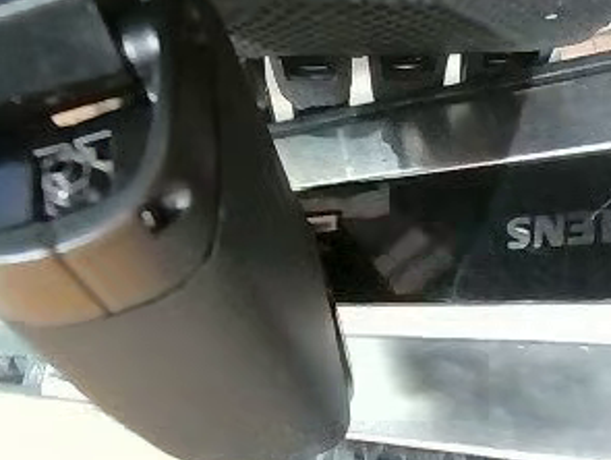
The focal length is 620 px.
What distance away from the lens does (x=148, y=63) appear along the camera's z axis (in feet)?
0.185

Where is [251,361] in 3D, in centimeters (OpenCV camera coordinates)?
(-0.6, 1.6, 7.4)

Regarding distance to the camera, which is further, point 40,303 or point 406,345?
point 406,345

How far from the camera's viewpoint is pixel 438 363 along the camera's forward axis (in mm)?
115

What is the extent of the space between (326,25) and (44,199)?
0.117ft

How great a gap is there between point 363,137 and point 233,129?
0.061 m

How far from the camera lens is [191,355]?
0.070 meters

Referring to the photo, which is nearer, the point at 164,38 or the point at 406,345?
the point at 164,38

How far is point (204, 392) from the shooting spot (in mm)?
75

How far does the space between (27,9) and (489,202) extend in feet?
0.243

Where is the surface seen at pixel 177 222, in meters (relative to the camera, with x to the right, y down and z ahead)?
(-0.011, 0.000, 0.058)

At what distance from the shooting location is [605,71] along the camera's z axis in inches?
4.03

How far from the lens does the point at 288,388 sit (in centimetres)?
8.1

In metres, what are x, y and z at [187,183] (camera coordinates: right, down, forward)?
(-0.010, -0.004, 0.057)

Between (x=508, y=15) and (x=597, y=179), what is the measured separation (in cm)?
3.6

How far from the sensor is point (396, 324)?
110mm

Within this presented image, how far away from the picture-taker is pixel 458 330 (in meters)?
0.106

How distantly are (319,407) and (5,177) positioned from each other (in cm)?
5.1

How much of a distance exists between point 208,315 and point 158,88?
2.3 centimetres

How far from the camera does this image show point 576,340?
0.098m

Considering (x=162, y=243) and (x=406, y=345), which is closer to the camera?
(x=162, y=243)
